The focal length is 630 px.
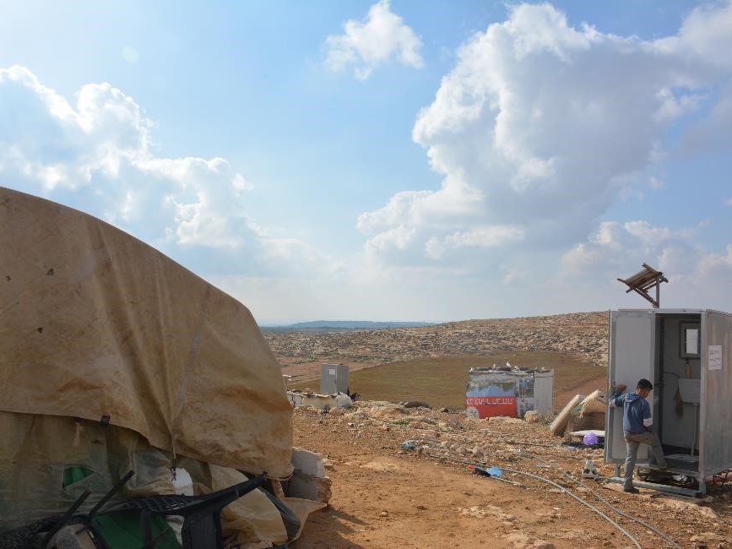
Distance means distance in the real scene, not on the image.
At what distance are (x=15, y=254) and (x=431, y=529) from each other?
499 cm

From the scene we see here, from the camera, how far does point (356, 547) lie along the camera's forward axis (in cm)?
612

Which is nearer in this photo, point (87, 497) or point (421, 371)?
point (87, 497)

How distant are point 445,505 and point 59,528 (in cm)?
499

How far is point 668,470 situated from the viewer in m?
9.21

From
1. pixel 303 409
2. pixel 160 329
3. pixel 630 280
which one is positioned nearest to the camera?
pixel 160 329

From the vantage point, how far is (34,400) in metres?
4.42

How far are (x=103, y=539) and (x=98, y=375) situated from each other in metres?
1.14

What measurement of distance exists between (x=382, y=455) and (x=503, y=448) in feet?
8.83

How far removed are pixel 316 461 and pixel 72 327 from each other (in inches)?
129

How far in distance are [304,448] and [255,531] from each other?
18.7ft

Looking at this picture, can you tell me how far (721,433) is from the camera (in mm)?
9685

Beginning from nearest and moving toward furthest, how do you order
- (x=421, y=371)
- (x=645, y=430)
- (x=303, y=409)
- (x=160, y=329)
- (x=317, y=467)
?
1. (x=160, y=329)
2. (x=317, y=467)
3. (x=645, y=430)
4. (x=303, y=409)
5. (x=421, y=371)

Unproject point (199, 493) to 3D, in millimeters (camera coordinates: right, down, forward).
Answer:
(-1388, 1829, 5260)

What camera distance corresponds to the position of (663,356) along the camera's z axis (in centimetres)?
1067

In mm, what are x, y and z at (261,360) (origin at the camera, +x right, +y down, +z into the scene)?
(-982, 805, 5915)

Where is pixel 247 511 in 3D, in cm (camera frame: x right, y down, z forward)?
(-100, 201, 535)

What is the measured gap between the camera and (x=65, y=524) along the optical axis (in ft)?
13.7

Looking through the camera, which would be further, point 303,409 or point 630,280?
point 303,409

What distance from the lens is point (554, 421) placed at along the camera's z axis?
15.9m

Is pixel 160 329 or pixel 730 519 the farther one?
pixel 730 519

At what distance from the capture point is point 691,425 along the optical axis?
10.4 m

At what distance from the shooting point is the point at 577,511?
317 inches
